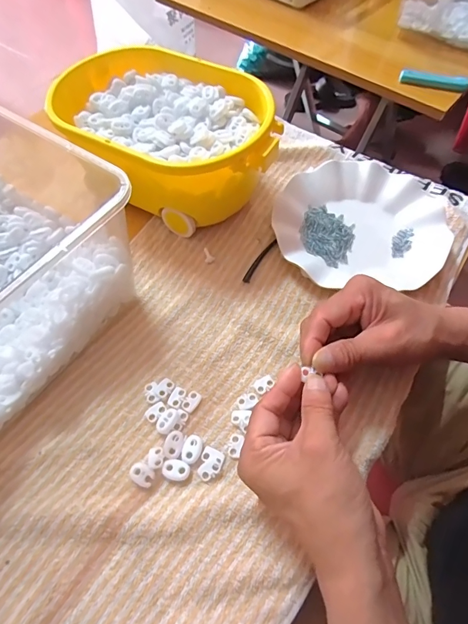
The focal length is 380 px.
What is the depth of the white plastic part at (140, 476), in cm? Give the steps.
Endpoints: (131, 466), (151, 484)
Physical size ≈ 2.1 cm
Size in the image = √((151 - 131)² + (484 - 466)²) = 27 px
Depth = focal length × physical size / size in the image = 380 × 2.1 / 27 = 29.6 cm
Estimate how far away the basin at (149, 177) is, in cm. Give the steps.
Endpoints: (85, 58), (236, 213)
Physical size ≈ 24.1 cm
Size in the image = √((236 - 85)² + (213 - 58)²) = 216 px
Depth = focal length × physical size / size in the image = 380 × 24.1 / 216 = 42.4 cm
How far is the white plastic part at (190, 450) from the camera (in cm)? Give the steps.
Endpoints: (197, 435), (187, 463)
Physical size ≈ 2.5 cm
Size in the image = √((197 - 187)² + (463 - 435)²) = 30 px
Depth = focal length × physical size / size in the image = 380 × 2.5 / 30 = 31.7 cm
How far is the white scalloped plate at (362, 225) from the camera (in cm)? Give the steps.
Endpoints: (274, 234), (453, 234)
Physical size ≈ 19.8 cm
Size in the image = 453 - 274 = 179 px
Depth = focal length × physical size / size in the image = 380 × 19.8 / 179 = 42.0 cm
